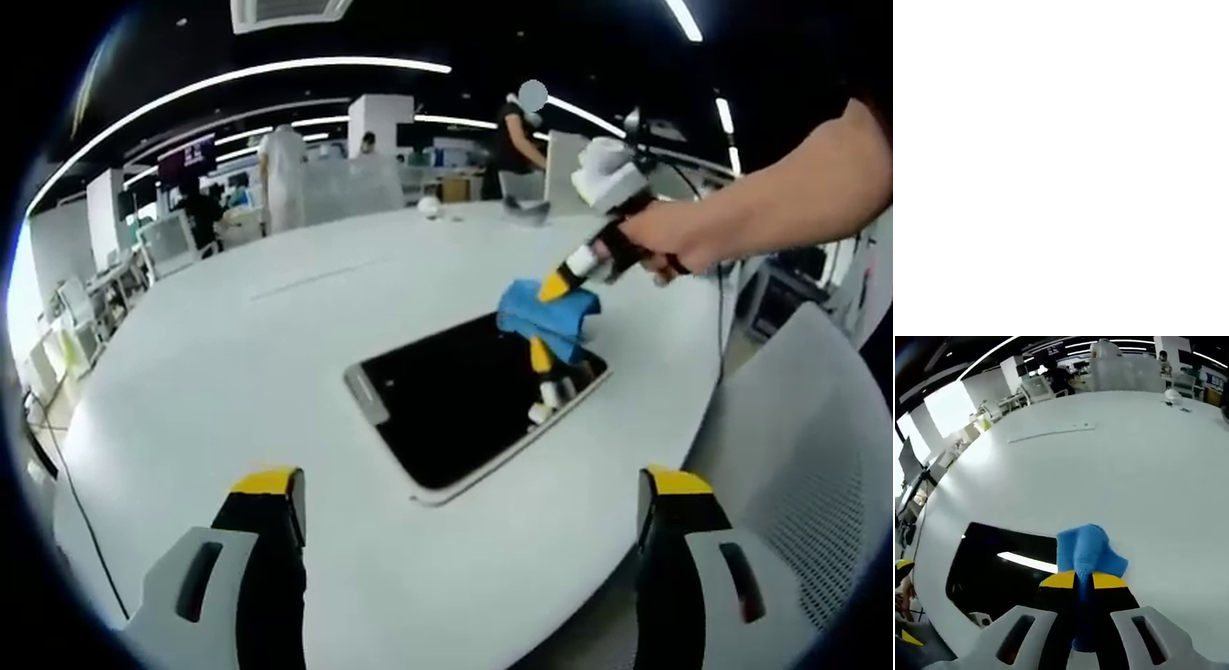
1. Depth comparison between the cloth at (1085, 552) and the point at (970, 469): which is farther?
point at (970, 469)
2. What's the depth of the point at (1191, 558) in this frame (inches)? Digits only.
4.3
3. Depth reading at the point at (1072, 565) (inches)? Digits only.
4.6
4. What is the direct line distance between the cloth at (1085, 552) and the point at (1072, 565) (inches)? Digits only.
0.7
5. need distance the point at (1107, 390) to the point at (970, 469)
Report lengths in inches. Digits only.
34.2
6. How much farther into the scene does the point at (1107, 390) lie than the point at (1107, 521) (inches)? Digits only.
20.3
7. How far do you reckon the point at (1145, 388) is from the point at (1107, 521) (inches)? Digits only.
37.4
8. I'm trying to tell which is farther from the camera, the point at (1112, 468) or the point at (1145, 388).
point at (1145, 388)
